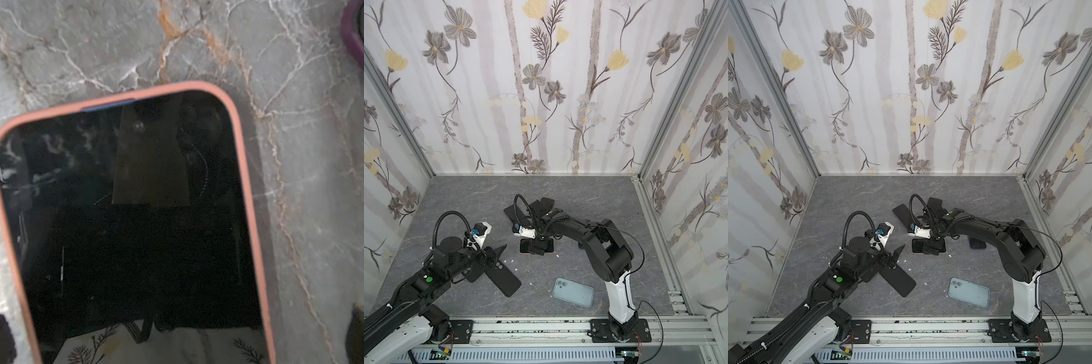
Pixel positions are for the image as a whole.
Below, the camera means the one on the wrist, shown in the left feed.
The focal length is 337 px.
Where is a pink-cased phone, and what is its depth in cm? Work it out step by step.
Location: (135, 250)
Edges: (19, 301), (263, 263)
Apparent size = sqrt((263 - 19)^2 + (301 - 263)^2) = 247 px
Actual size ≈ 7.6 cm
Distance from the camera = focal length * actual size / apparent size = 337 * 7.6 / 247 = 10.4 cm
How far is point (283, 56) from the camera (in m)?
0.11
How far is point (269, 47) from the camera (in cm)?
11.0
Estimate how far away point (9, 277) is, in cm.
11.0
